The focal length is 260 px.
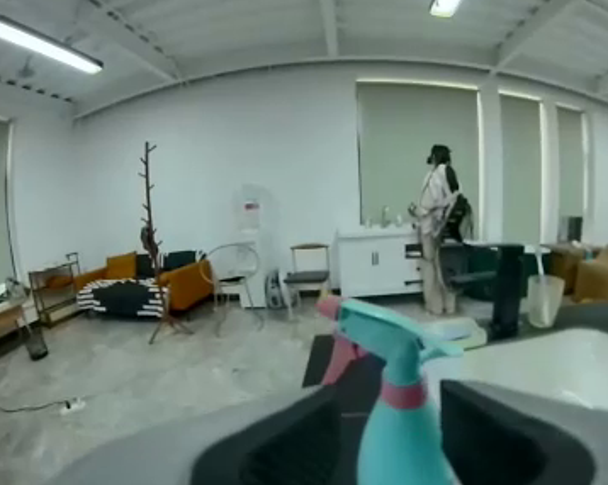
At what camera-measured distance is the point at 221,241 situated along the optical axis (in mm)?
3039

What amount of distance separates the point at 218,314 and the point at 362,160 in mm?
2231

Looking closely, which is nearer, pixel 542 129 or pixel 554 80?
pixel 554 80

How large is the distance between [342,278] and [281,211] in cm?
107.1

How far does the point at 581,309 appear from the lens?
37.6 cm

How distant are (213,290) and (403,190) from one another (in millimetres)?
2447

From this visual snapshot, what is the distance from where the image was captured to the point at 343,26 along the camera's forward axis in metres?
2.104

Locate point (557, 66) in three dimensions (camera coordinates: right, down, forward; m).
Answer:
(2.882, -2.298, 1.798)

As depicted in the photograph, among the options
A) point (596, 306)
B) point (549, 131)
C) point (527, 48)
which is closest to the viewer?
point (596, 306)

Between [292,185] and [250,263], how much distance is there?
3.103ft

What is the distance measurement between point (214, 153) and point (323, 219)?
4.750ft

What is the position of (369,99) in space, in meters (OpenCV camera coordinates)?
(0.657, -1.629, 2.638)

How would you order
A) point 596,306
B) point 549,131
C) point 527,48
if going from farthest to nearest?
point 549,131 → point 527,48 → point 596,306

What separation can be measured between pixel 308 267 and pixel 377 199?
109.0 centimetres

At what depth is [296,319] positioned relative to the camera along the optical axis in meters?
2.317

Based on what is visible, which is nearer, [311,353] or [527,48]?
[311,353]

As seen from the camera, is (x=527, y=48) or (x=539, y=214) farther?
(x=539, y=214)

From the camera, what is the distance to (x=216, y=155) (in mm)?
2926

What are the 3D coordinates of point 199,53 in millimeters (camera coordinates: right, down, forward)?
(-1244, -2031, 2528)

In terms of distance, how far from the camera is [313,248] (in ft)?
8.014

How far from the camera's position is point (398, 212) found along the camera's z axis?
2738mm

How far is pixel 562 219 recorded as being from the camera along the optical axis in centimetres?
237.6

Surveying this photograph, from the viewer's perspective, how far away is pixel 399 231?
7.328ft
